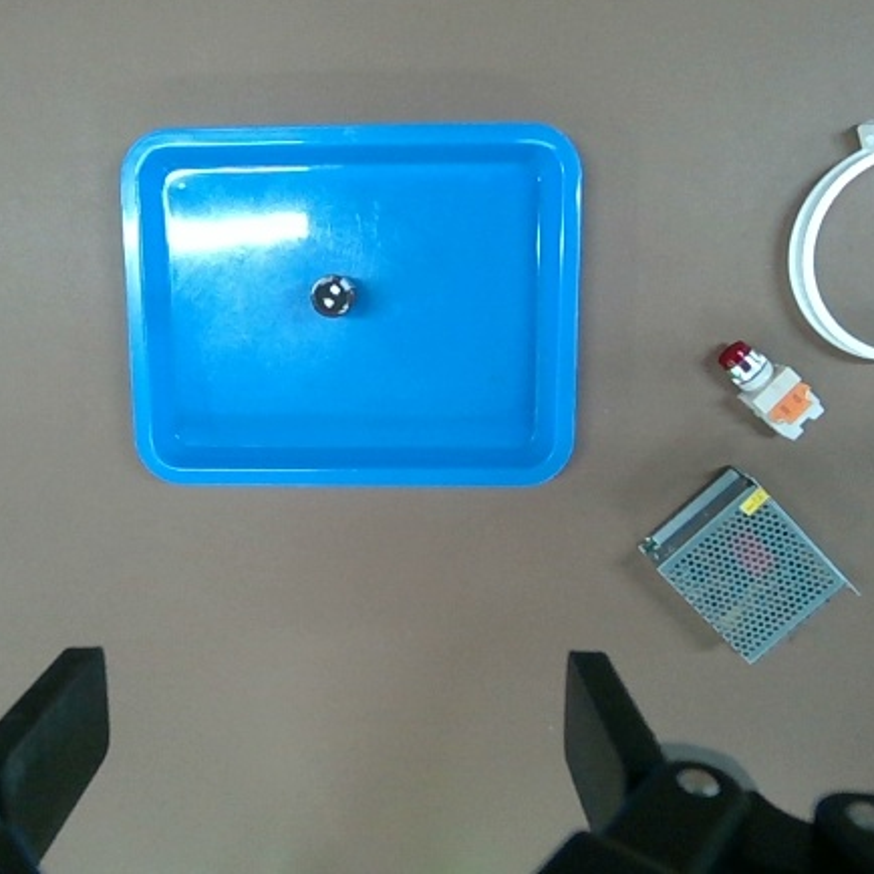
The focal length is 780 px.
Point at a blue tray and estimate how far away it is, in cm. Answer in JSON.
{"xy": [421, 369], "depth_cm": 61.0}
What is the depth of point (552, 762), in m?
0.658
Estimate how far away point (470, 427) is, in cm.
61.5
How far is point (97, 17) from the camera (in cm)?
57.7
